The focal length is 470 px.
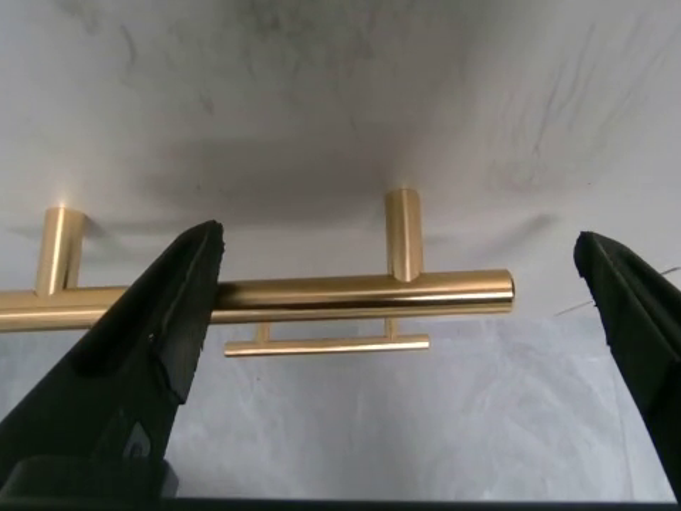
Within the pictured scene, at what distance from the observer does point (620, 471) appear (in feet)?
1.60

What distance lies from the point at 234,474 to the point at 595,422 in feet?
1.33

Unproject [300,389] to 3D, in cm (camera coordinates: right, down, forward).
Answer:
(-4.5, 15.3, 53.4)

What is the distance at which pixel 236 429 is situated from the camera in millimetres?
527

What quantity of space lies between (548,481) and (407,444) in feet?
0.51

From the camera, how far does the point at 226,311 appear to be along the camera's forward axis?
13.7 cm

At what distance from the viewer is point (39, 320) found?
13.9cm

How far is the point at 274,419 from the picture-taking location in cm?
52.8

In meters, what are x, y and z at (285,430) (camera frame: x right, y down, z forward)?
(-0.060, 0.196, 0.523)

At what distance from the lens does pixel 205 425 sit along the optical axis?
1.741 ft

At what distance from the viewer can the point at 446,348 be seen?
53.4 cm

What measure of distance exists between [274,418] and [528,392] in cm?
28.9

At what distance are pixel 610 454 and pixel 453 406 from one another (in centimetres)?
18.0

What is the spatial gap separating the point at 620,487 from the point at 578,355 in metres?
0.14

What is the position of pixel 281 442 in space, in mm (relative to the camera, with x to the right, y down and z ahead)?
(-64, 207, 520)

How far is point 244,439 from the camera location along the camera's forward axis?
524 millimetres

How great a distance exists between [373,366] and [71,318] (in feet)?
1.40

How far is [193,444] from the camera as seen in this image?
52.6cm
